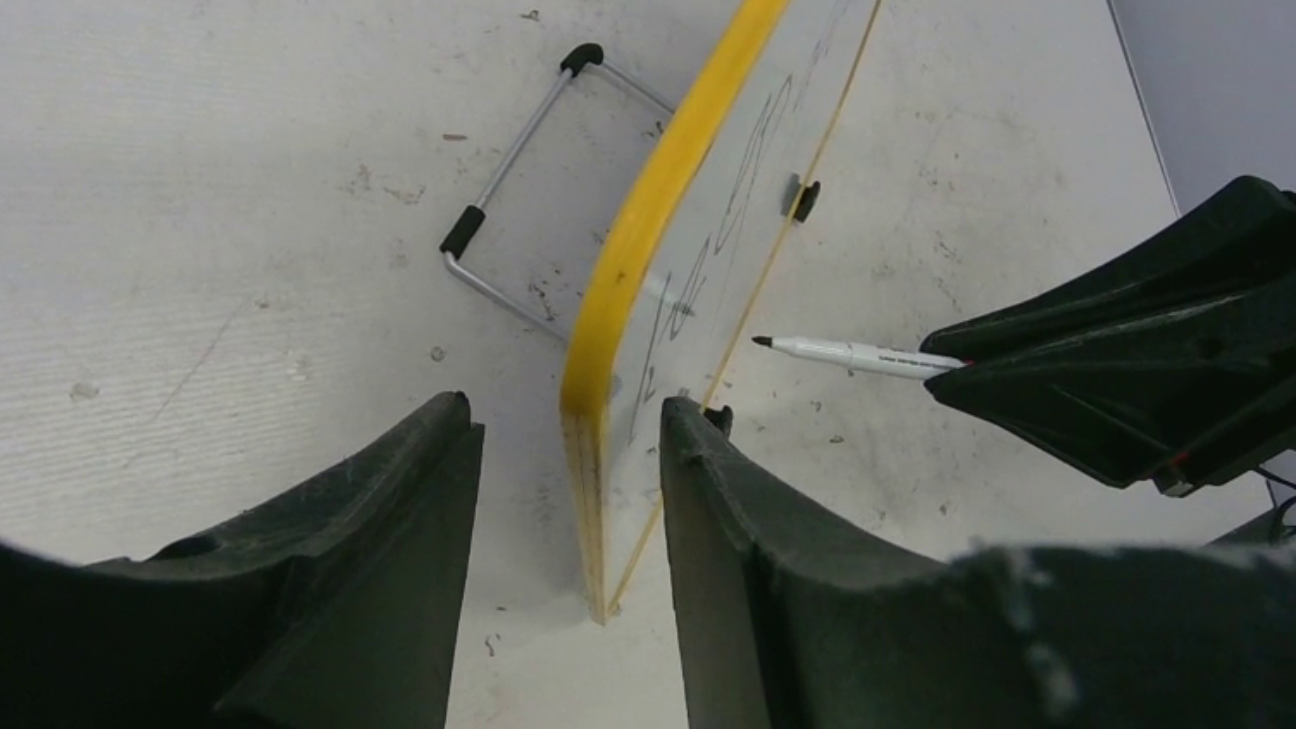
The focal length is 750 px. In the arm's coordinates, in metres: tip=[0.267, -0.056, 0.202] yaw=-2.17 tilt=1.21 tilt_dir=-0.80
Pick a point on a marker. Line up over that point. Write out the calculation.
Marker: at (859, 357)
Going straight down, the gripper lands at: (563, 409)
Gap right in the picture ≈ 0.145 m
Gap up in the picture ≈ 0.039 m
Picture right, in the arm's axes = (cos(yaw), sin(yaw)) = (cos(-2.17), sin(-2.17)) = (-0.564, -0.826)
Picture up, in the arm's axes = (-sin(yaw), cos(yaw)) = (0.826, -0.564)
Move = gap right * picture right + gap up * picture up = 0.145 * (-0.564, -0.826) + 0.039 * (0.826, -0.564) = (-0.050, -0.142) m
Target = tip + move = (0.267, -0.056) + (-0.050, -0.142) = (0.217, -0.198) m
Length of the move = sqrt((-0.050)^2 + (-0.142)^2) = 0.151 m
Lined up to begin with (within 0.02 m)? 0.151 >= 0.02, so no
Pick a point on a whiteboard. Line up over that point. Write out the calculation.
Whiteboard: at (736, 109)
Going straight down, the gripper lands at: (563, 409)
Gap right in the picture ≈ 0.000 m
Gap up in the picture ≈ 0.036 m
Picture right, in the arm's axes = (cos(yaw), sin(yaw)) = (cos(-2.17), sin(-2.17)) = (-0.564, -0.826)
Picture up, in the arm's axes = (-sin(yaw), cos(yaw)) = (0.826, -0.564)
Move = gap right * picture right + gap up * picture up = 0.000 * (-0.564, -0.826) + 0.036 * (0.826, -0.564) = (0.030, -0.020) m
Target = tip + move = (0.267, -0.056) + (0.030, -0.020) = (0.297, -0.076) m
Length of the move = sqrt(0.030^2 + (-0.020)^2) = 0.036 m
Lined up to begin with (within 0.02 m)? 0.036 >= 0.02, so no
